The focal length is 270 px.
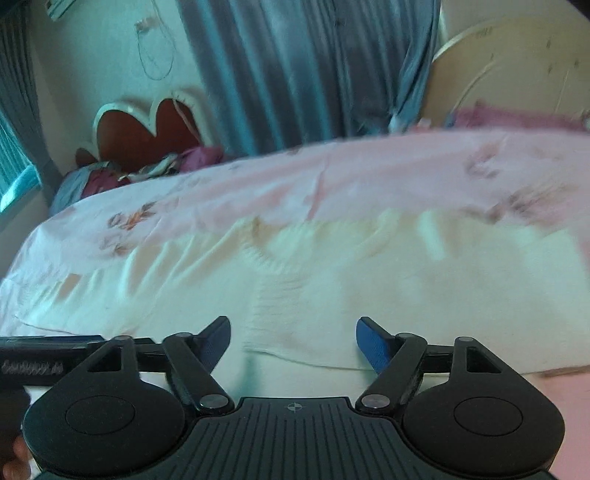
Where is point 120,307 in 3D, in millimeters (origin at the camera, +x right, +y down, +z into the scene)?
(-207, 62, 274)

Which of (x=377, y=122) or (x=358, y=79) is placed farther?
(x=377, y=122)

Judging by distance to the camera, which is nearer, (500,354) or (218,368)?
(500,354)

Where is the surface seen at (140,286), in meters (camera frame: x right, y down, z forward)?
(-0.184, 0.038, 0.291)

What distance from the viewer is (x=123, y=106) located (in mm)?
1452

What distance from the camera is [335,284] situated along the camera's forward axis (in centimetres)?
22.5

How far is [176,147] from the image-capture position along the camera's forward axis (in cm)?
161.9

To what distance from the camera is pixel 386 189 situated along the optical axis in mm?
319

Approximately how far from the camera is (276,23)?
1038mm

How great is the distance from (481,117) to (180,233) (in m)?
1.53

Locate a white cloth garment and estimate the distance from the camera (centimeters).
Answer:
(332, 281), 22.8 centimeters

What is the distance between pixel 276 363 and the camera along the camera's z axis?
187mm

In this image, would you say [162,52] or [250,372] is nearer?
[250,372]

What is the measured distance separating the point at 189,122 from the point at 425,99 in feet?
4.57

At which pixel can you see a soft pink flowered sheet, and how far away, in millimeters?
[369,166], 363 millimeters

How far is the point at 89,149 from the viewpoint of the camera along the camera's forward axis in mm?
1699

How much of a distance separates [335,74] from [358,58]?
15.1cm

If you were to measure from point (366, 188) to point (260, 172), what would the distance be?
180 mm

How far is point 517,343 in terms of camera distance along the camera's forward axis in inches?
5.50
